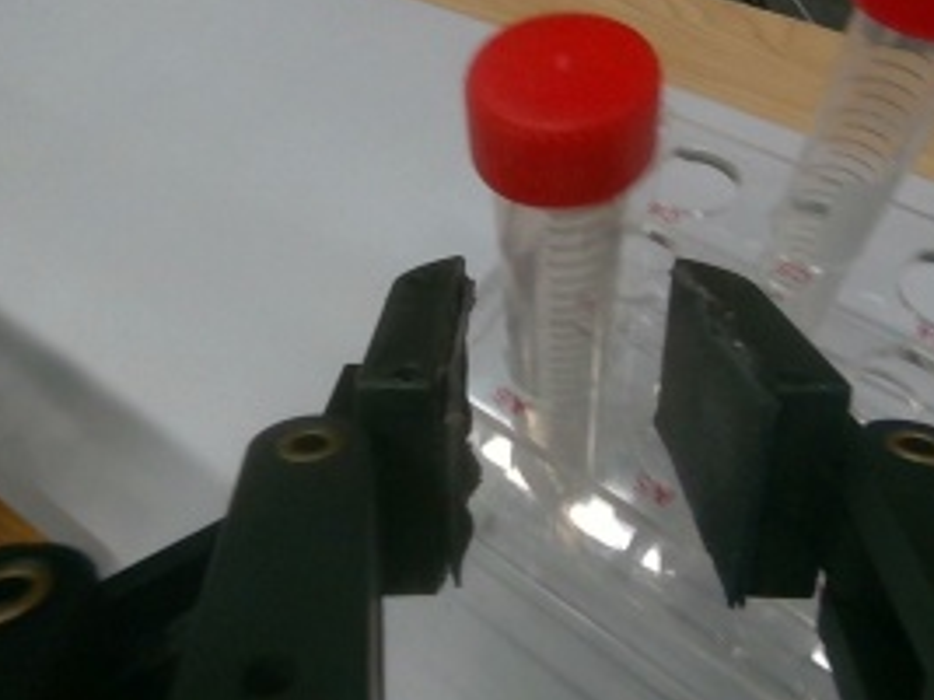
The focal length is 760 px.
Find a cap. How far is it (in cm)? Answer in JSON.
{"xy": [561, 75], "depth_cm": 7.6}
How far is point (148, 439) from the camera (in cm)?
19.7
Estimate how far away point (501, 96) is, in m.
0.076
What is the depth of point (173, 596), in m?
0.065
